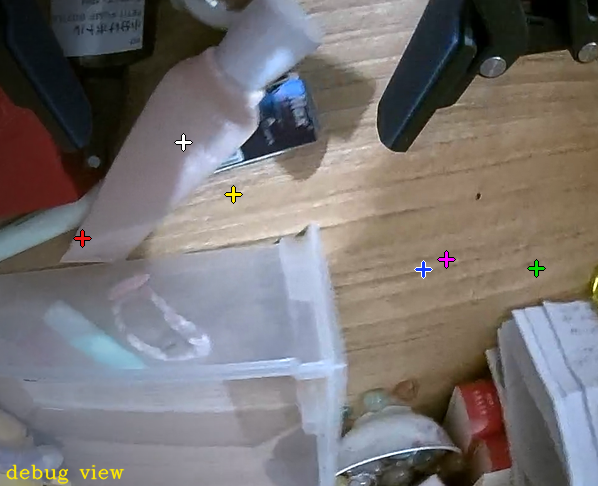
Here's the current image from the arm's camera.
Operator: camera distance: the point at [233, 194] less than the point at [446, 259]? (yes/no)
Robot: yes
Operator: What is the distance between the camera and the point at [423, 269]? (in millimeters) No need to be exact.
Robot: 195 millimetres
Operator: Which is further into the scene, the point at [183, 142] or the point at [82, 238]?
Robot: the point at [82, 238]
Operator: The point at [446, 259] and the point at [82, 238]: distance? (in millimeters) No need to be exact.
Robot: 177 millimetres
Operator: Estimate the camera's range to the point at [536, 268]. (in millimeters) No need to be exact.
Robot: 204 millimetres
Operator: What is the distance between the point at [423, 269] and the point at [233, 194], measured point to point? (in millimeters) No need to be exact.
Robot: 105 millimetres
